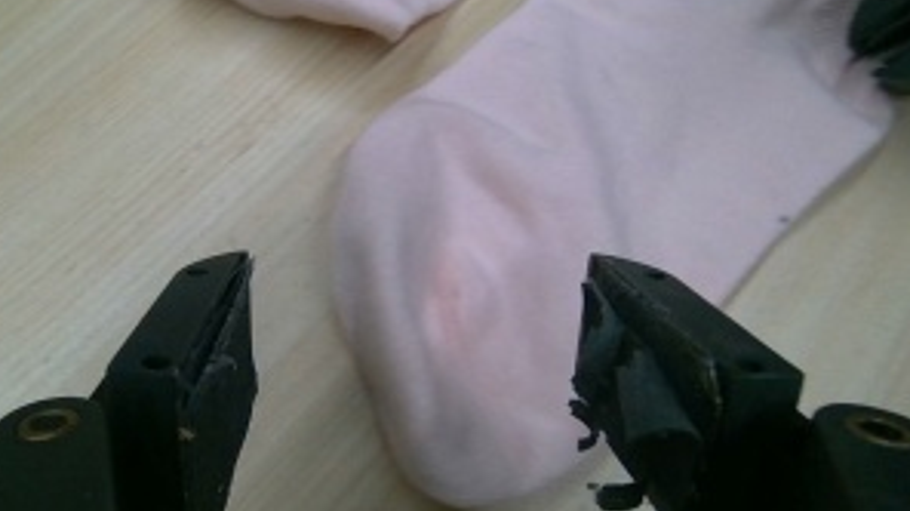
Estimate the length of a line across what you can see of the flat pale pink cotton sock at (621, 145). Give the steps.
True size ≈ 8.1 cm
Edge pixels: (495, 28), (752, 267)
Size in pixels = √((752 - 495)² + (267 - 28)²) = 351 px
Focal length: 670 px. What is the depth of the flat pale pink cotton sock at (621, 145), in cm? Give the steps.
Distance = focal length · true size / size in pixels = 670 · 8.1 / 351 = 15.5 cm
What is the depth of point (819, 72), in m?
0.164
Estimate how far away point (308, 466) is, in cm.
12.7
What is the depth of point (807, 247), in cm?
14.7
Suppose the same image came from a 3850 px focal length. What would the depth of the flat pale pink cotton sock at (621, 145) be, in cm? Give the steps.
Distance = focal length · true size / size in pixels = 3850 · 8.1 / 351 = 88.8 cm
